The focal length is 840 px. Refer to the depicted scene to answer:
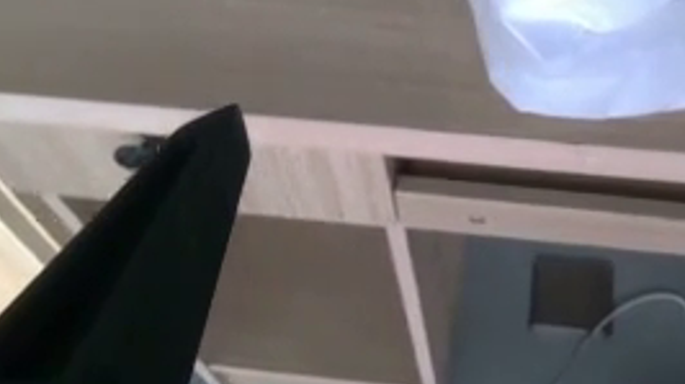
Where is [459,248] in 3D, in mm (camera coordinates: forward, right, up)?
(1106, 157, -76)

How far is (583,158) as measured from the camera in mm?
468

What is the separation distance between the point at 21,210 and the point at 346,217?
0.332 m

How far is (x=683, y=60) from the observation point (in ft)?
1.398

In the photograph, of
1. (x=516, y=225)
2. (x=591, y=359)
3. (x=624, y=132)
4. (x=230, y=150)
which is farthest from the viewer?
(x=591, y=359)

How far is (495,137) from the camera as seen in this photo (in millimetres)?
469

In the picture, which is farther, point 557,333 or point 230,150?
point 557,333

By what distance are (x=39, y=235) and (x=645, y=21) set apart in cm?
61.4

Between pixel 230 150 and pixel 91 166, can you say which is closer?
pixel 230 150

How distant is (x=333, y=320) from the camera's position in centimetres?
107.8

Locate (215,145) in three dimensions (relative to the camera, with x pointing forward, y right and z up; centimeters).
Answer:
(12.5, -1.7, 0.6)

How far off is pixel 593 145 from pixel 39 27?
13.58 inches

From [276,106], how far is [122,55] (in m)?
0.105

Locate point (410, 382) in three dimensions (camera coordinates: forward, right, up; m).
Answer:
(1.020, 0.085, -0.228)

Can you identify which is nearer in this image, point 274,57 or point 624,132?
point 624,132

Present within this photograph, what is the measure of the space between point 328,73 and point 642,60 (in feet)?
0.606

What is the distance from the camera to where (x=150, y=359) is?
0.350 feet

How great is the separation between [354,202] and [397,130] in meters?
0.126

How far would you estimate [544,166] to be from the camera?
48.1cm

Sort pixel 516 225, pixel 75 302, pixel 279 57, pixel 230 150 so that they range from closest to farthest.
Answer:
pixel 75 302 < pixel 230 150 < pixel 279 57 < pixel 516 225

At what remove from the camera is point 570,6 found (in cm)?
37.9

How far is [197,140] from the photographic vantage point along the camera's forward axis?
0.121 meters

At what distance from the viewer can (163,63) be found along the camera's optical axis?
527mm
